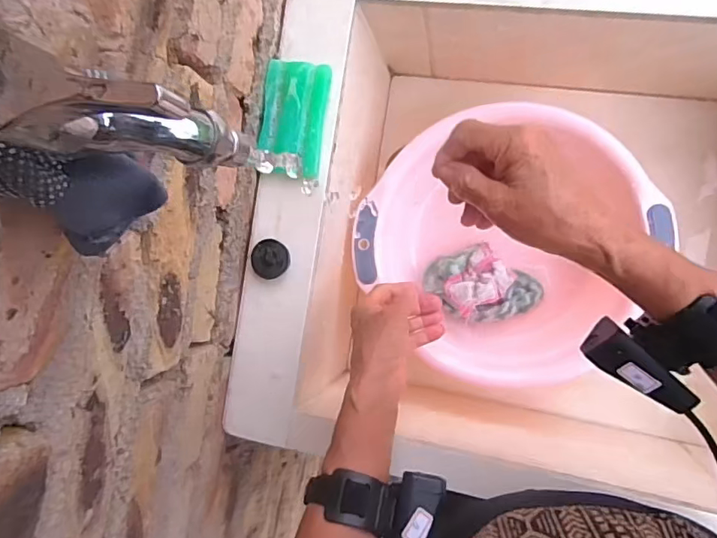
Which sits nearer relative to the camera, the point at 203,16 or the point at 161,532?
the point at 203,16

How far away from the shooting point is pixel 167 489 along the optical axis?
0.43 m

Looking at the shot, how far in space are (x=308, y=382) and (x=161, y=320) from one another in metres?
0.19

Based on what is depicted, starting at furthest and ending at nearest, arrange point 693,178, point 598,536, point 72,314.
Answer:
point 693,178
point 598,536
point 72,314

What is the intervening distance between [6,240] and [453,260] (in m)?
0.45

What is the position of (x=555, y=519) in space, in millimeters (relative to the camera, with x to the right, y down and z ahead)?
(132, 168, 346)

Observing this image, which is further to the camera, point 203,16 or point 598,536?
point 203,16

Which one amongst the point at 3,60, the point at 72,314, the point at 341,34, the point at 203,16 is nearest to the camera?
the point at 3,60

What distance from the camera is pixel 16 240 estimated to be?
0.779ft

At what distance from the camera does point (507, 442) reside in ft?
1.70

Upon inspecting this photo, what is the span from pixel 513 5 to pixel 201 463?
50.9cm

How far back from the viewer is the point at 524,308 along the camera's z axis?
604 millimetres

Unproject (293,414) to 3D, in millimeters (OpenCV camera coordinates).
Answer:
(-63, 140, 496)

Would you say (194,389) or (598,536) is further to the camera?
(194,389)

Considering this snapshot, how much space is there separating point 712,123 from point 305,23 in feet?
1.58

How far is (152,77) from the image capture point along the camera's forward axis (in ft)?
1.05

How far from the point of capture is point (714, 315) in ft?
0.94

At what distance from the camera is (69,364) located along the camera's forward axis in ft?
0.96

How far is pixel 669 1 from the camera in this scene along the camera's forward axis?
44.4cm

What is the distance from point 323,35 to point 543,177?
0.29 meters

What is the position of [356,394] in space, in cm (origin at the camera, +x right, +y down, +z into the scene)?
(-0.2, 9.7, 39.9)

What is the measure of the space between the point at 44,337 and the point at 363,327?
235 mm

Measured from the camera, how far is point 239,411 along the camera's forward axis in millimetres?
508
